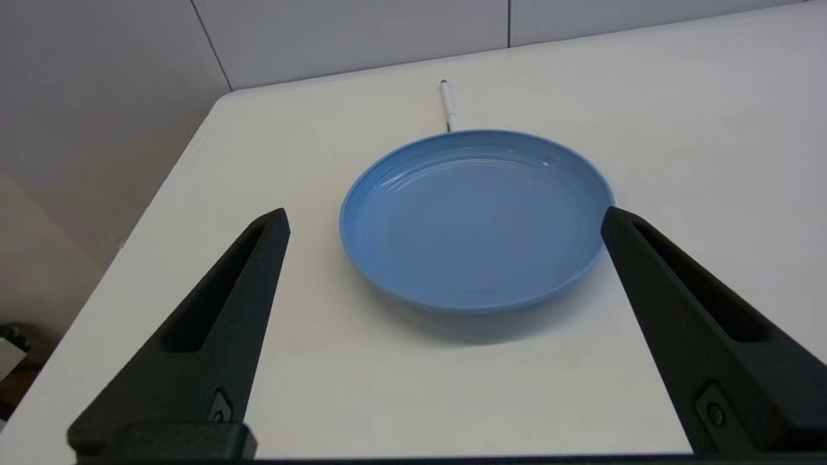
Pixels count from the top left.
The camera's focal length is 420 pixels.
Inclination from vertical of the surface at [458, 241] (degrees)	88
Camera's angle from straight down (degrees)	47
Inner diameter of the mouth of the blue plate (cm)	19
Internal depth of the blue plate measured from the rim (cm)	2
